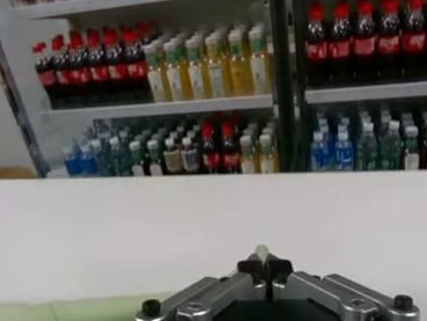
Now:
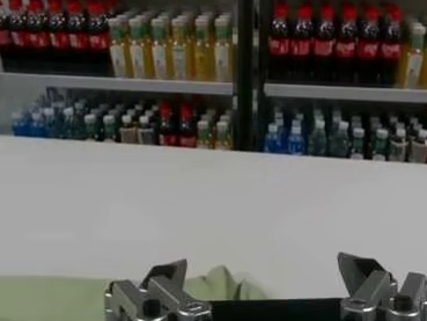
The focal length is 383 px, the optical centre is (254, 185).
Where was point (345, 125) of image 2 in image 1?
[396, 125]
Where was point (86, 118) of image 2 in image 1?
[131, 146]
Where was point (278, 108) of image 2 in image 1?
[321, 114]
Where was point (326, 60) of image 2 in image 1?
[369, 59]
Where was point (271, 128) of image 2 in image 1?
[316, 136]
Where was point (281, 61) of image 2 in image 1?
[321, 66]
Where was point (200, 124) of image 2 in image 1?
[243, 140]
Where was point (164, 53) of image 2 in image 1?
[201, 73]
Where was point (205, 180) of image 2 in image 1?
[252, 211]
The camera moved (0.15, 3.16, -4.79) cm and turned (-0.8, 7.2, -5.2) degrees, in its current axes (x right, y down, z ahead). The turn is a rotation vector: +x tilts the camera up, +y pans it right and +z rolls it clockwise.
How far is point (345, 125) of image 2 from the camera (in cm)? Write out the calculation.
In image 1: (396, 125)
Lens distortion: small
Without the rotation = (396, 125) rotated by (0.8, -7.2, 5.2) degrees = (349, 132)
Disparity in y = 132 − 125 = 7 px, too small to triangulate
Depth ≈ 134.6 cm
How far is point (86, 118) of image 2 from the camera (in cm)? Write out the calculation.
In image 1: (131, 146)
Lens distortion: small
Without the rotation = (131, 146) rotated by (0.8, -7.2, 5.2) degrees = (80, 125)
Disparity in y = 125 − 118 = 7 px, too small to triangulate
Depth ≈ 143.0 cm
